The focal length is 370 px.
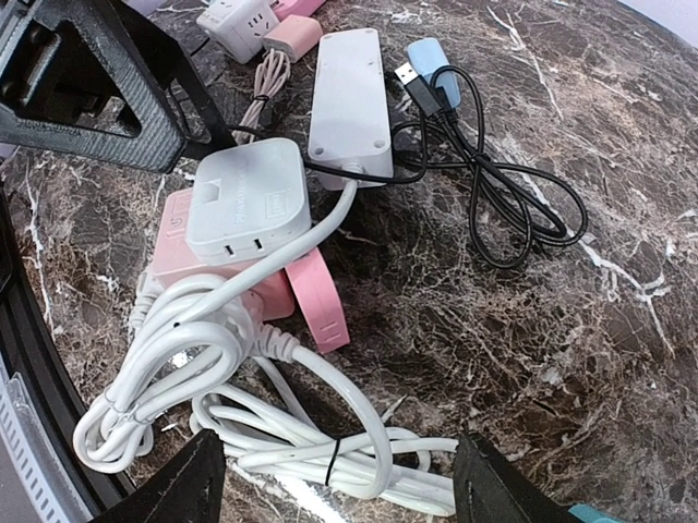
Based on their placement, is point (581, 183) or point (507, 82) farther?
point (507, 82)

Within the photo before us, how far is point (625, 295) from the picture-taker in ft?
0.637

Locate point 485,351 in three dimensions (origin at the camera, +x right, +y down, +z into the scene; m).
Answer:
(0.086, 0.052, 0.202)

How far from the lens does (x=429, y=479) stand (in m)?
0.159

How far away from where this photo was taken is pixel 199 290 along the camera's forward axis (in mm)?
147

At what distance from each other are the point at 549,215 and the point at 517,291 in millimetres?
50

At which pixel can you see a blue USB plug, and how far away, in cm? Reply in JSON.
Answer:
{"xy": [429, 55], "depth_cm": 23.7}

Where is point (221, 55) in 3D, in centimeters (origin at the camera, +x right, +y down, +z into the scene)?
(-12.7, -22.6, 35.1)

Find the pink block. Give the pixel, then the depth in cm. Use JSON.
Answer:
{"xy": [175, 245], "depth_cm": 16.8}

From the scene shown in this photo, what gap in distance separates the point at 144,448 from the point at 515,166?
309 millimetres

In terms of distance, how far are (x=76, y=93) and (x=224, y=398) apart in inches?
7.33

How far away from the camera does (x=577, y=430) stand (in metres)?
0.173

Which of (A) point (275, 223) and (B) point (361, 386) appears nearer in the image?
(A) point (275, 223)

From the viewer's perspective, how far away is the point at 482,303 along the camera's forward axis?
21.3 centimetres

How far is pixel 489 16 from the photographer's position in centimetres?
30.5

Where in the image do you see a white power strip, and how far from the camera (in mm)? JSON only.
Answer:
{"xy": [349, 93], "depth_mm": 237}

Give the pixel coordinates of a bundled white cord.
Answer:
[240, 436]

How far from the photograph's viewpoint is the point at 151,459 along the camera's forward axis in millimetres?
211

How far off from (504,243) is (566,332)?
0.069m

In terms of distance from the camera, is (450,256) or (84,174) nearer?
(450,256)

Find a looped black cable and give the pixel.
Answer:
(514, 207)

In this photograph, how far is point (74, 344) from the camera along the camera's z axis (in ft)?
0.839
